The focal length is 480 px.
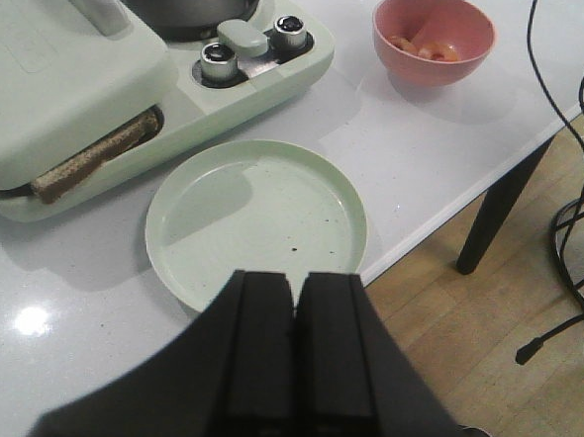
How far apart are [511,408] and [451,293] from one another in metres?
0.293

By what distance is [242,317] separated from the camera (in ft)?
0.313

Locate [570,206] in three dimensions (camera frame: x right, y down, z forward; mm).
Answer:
(828, -37, 1444)

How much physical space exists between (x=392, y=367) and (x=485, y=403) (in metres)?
1.197

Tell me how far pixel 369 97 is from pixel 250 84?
15.3 centimetres

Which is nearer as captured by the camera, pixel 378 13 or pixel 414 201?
pixel 414 201

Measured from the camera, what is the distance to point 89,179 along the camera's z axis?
383 mm

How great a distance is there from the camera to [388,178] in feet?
1.545

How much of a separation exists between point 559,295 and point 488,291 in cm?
19.1

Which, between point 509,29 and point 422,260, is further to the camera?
point 422,260

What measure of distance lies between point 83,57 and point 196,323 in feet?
1.104

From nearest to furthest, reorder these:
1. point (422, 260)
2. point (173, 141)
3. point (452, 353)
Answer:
point (173, 141)
point (452, 353)
point (422, 260)

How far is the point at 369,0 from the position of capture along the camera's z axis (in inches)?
25.41

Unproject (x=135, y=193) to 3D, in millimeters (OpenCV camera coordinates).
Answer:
(-143, -23, 444)

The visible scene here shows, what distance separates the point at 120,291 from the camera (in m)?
0.391

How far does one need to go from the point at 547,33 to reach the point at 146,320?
600 millimetres

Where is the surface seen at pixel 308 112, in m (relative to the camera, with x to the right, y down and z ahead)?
(0.018, -0.115, 0.518)

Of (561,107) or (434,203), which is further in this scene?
(561,107)

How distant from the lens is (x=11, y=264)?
15.72 inches

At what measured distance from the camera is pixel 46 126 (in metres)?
0.340

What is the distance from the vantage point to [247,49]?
0.414 m

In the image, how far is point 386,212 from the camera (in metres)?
0.448

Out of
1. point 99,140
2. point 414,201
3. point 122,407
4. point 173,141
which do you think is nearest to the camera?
point 122,407
